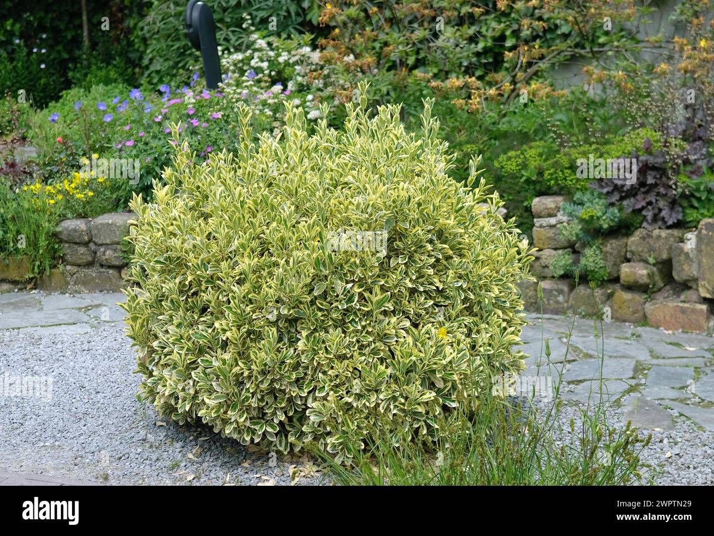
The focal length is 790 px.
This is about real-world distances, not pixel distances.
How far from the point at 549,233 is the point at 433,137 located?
2.32 meters

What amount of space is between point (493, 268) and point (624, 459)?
4.11ft

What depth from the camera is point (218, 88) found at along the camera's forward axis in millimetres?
7531

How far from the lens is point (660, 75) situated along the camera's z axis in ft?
21.1

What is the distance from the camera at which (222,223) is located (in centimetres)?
347

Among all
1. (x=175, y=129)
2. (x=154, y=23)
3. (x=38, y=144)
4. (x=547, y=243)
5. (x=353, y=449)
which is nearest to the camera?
(x=353, y=449)

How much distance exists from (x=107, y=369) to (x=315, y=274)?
1.93 metres

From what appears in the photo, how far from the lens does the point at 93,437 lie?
3.72 metres

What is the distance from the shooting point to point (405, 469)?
2861 millimetres

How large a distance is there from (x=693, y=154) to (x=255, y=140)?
11.9 feet

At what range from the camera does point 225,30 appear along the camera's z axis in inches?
364

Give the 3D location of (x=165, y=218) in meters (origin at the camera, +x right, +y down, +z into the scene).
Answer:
(-0.88, -0.23, 3.65)

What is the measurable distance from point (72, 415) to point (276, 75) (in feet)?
18.0

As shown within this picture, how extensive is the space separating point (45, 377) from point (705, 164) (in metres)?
4.53

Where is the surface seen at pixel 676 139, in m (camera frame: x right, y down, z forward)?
(2.30, -0.93, 5.68)

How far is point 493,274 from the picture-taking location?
12.0ft

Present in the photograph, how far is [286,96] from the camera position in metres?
7.86

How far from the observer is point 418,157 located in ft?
12.7

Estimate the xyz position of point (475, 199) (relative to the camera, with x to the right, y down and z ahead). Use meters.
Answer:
(0.57, -0.33, 3.79)

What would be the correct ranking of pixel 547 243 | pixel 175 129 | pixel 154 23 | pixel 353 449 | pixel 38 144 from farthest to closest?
pixel 154 23
pixel 38 144
pixel 547 243
pixel 175 129
pixel 353 449

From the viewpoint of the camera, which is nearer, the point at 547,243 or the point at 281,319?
the point at 281,319

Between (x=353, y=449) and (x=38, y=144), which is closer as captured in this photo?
(x=353, y=449)
